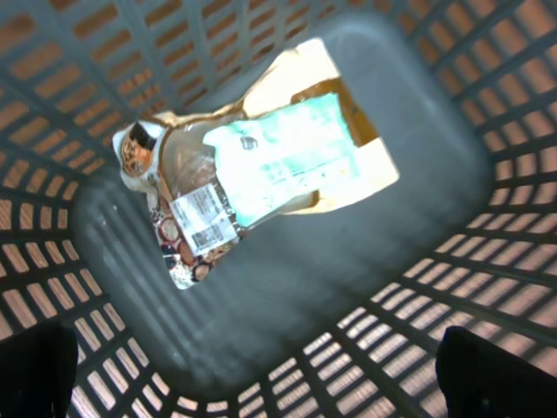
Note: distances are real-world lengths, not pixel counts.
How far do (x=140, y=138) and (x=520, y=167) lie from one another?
1.057 ft

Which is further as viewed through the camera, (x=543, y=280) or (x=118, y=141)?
(x=118, y=141)

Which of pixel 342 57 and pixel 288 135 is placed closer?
pixel 288 135

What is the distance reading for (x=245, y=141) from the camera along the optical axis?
29.2 centimetres

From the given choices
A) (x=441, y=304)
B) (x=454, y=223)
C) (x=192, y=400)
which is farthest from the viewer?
(x=454, y=223)

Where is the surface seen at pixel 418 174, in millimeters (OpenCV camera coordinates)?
(131, -32, 365)

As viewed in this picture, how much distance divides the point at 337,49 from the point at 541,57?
0.540 ft

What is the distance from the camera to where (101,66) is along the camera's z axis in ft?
0.719

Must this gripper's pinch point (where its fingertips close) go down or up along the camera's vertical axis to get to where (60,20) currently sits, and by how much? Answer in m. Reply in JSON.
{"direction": "up", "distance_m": 0.125}

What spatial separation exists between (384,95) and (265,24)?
13.9 centimetres

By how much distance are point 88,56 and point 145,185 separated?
11.8cm

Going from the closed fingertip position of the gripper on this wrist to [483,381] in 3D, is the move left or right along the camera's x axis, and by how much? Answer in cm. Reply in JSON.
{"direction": "right", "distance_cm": 5.0}

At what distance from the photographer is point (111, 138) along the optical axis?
0.965ft

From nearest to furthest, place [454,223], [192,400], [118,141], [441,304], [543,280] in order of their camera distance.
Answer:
[543,280]
[441,304]
[118,141]
[192,400]
[454,223]

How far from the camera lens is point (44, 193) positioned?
0.275 m

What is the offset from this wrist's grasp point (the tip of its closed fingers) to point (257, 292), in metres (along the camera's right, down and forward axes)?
(-0.012, 0.041, 0.246)

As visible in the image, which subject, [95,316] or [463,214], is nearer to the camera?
[95,316]

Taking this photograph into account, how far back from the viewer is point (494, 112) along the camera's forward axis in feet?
1.093

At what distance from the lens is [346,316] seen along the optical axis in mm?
330

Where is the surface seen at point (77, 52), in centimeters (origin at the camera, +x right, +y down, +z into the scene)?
(-11.0, -8.5, 19.8)

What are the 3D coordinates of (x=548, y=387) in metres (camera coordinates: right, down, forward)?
(0.046, 0.030, 0.067)

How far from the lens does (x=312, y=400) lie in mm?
251

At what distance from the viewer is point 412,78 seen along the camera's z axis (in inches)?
14.62

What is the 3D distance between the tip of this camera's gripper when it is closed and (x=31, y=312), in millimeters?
193

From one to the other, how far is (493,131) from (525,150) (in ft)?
0.103

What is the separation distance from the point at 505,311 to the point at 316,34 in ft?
0.916

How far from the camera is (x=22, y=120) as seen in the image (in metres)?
0.211
